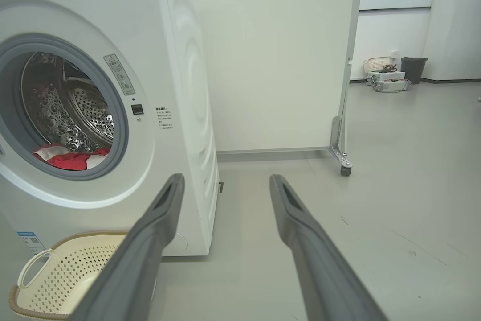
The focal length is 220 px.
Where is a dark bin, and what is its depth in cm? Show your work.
Pixel: (414, 69)
Edges: (400, 70), (422, 71)
Size in the image = √((422 - 400)² + (71 - 70)²) = 22 px
Actual size ≈ 24.8 cm
Depth = focal length × actual size / size in the image = 220 × 24.8 / 22 = 248.0 cm
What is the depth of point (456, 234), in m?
0.630
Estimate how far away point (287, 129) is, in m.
1.074
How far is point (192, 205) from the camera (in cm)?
55.8
